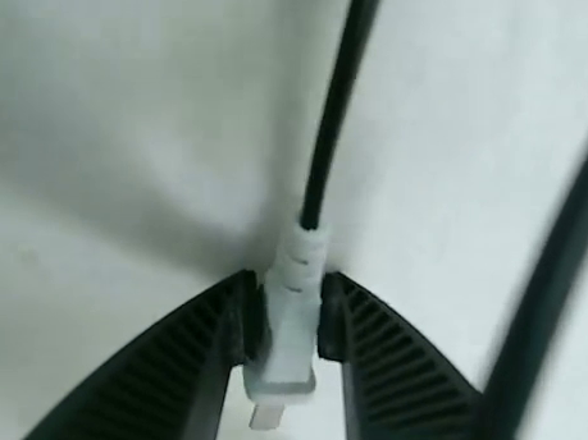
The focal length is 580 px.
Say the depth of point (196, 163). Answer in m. approx. 0.103 m
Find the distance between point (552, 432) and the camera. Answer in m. approx. 0.169 m
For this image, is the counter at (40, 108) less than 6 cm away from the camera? no
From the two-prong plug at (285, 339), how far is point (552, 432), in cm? approx. 9.7 cm
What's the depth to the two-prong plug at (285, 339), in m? approx. 0.120 m
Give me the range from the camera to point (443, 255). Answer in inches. approx. 4.6 in
